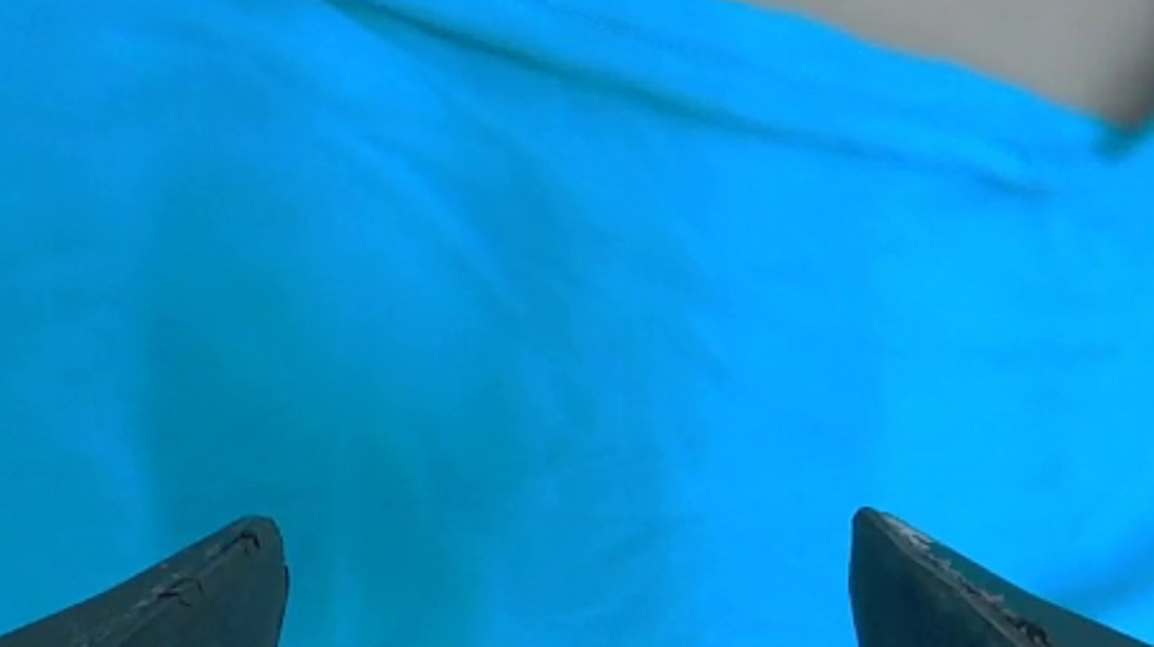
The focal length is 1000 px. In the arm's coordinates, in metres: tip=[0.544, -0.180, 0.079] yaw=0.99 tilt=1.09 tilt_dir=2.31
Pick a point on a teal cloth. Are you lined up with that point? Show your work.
Teal cloth: at (189, 187)
Spot straight below the gripper: (448, 547)
Gap right in the picture ≈ -0.052 m
Gap up in the picture ≈ 0.065 m
Picture right, in the arm's axes = (cos(yaw), sin(yaw)) = (cos(0.99), sin(0.99)) = (0.549, 0.836)
Picture up, in the arm's axes = (-sin(yaw), cos(yaw)) = (-0.836, 0.549)
Move = gap right · picture right + gap up · picture up = -0.052 · (0.549, 0.836) + 0.065 · (-0.836, 0.549) = (-0.083, -0.008) m
New position = tip + move = (0.544, -0.180) + (-0.083, -0.008) = (0.461, -0.188) m
Length of the move = √((-0.083)² + (-0.008)²) = 0.083 m
Lined up (within 0.02 m)? 0.083 ≥ 0.02, so no
